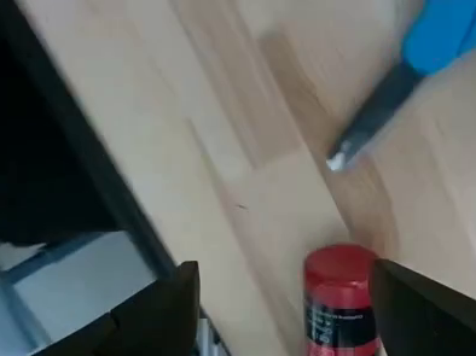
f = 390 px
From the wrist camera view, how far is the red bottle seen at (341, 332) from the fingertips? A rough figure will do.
7cm
